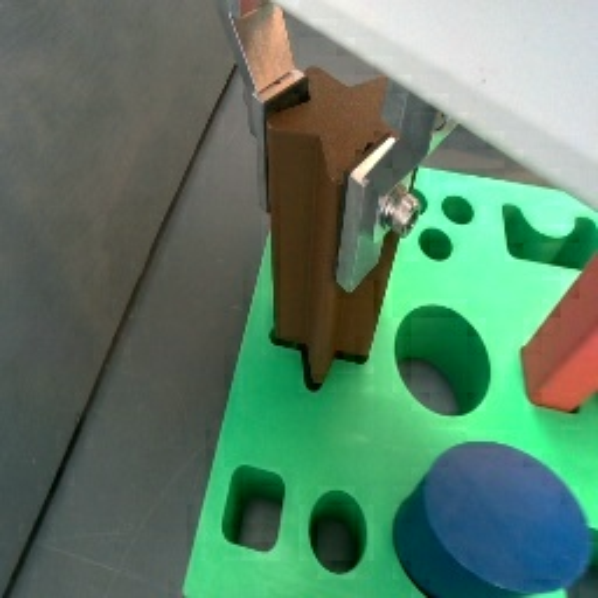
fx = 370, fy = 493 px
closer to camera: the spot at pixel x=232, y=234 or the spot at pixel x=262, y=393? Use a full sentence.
Between the spot at pixel x=232, y=234 and the spot at pixel x=262, y=393, the one closer to the camera is the spot at pixel x=262, y=393.
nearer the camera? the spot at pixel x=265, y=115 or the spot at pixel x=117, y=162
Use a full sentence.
Measured from the camera, the closer of the spot at pixel x=265, y=115 and the spot at pixel x=117, y=162 is the spot at pixel x=265, y=115.
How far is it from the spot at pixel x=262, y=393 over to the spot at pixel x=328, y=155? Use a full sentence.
The segment joining the spot at pixel x=262, y=393 and the spot at pixel x=328, y=155 has a length of 4.2 inches.
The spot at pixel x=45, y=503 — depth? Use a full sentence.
The image puts the spot at pixel x=45, y=503 at a depth of 8.7 inches.
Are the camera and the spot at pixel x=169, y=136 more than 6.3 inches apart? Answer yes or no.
yes
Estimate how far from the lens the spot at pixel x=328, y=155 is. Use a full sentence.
The camera sees the spot at pixel x=328, y=155 at a depth of 5.0 inches.
